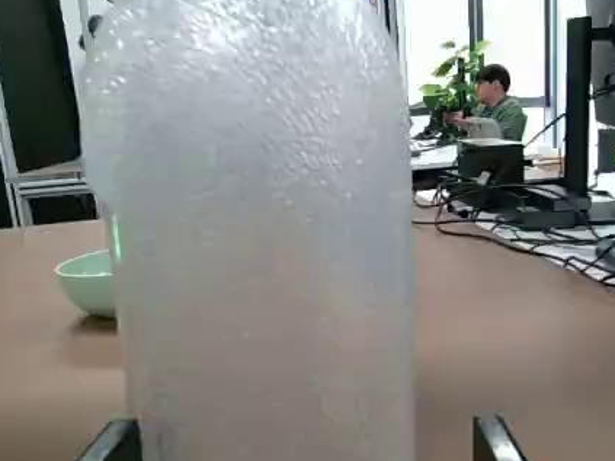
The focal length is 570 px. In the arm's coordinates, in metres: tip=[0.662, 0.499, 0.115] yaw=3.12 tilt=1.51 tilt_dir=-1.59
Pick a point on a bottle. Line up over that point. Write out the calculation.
Bottle: pixel (246, 128)
Spot straight below the gripper: (312, 423)
Gap right in the image ≈ -0.009 m
Gap up in the image ≈ -0.016 m (measured parallel to the ground, though from here the point appears above the landing spot)
Image right, in the arm's axes = (cos(yaw), sin(yaw)) = (cos(3.12), sin(3.12)) = (-1.000, 0.022)
Image up, in the arm's axes = (-sin(yaw), cos(yaw)) = (-0.022, -1.000)
Move = gap right · image right + gap up · image up = -0.009 · (-1.000, 0.022) + (-0.016) · (-0.022, -1.000) = (0.009, 0.016) m
Target = tip + move = (0.662, 0.499) + (0.009, 0.016) = (0.671, 0.515) m
Length of the move = √(0.009² + 0.016²) = 0.018 m
Already lined up (within 0.02 m)? 0.018 < 0.02, so yes
